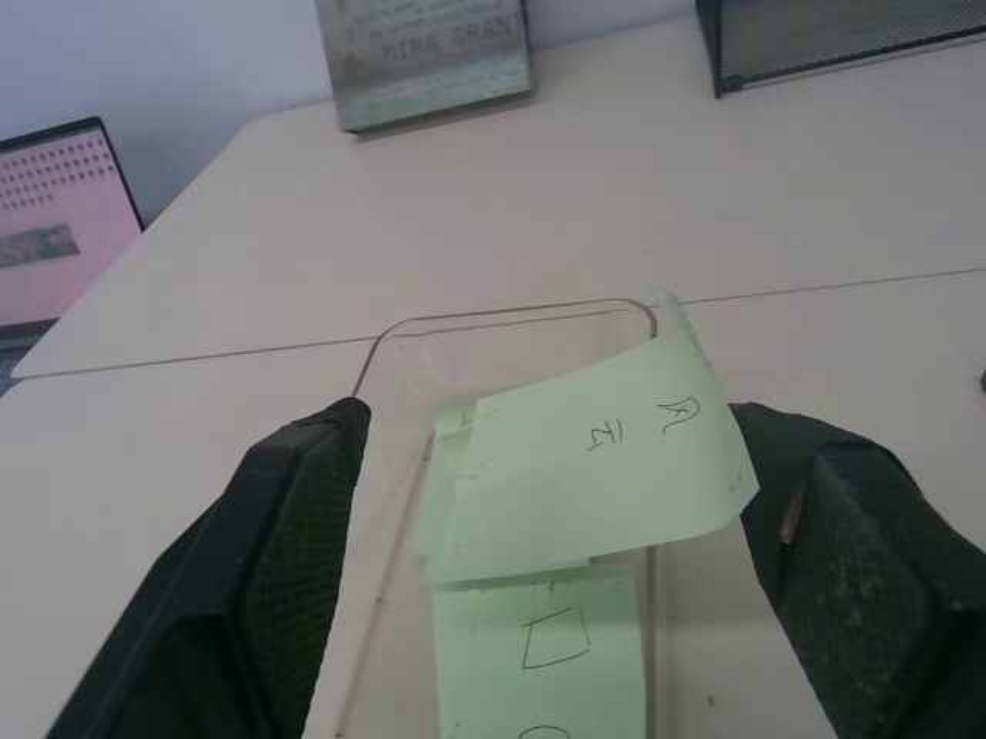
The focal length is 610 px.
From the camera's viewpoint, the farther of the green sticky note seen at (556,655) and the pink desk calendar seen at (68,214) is the pink desk calendar.
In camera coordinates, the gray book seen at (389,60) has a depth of 552 mm.
